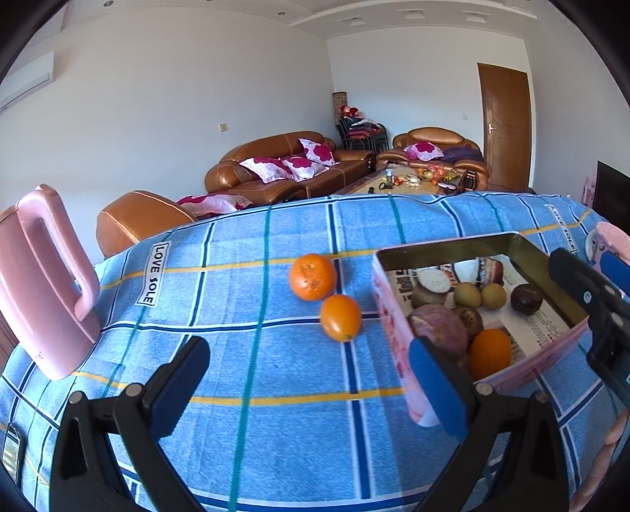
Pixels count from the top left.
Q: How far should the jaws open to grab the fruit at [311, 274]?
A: 0.05 metres
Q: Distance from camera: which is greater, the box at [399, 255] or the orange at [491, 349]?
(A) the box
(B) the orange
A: A
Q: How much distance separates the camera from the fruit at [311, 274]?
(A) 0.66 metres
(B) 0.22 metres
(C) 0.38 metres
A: B
